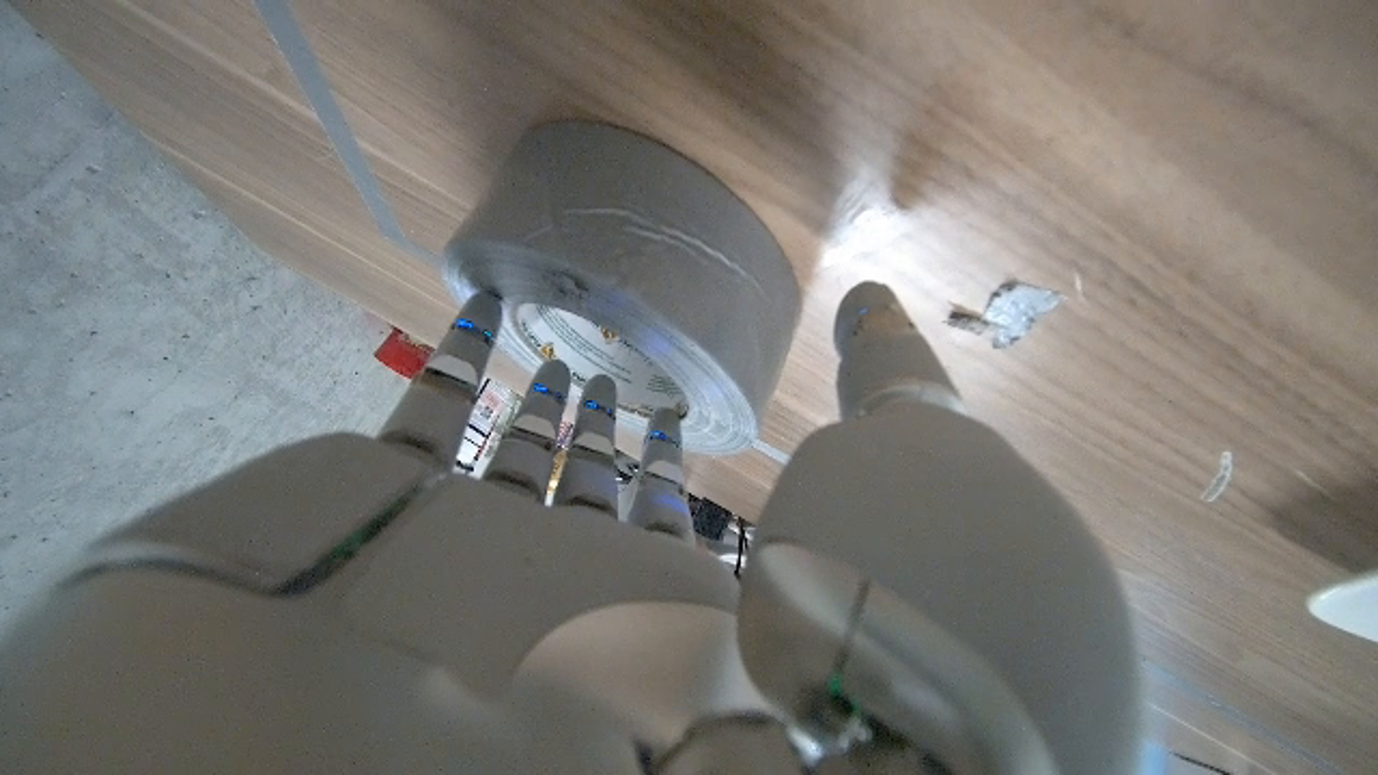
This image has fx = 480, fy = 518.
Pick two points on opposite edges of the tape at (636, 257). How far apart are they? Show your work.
Physical size ~ 11.4 cm
Opposite edges: (482, 199), (788, 354)
Size in pixels = sqrt((788 - 482)**2 + (354 - 199)**2) = 343 px
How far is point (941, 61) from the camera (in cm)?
9.9
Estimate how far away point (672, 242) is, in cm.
14.4
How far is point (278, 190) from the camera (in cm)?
33.7
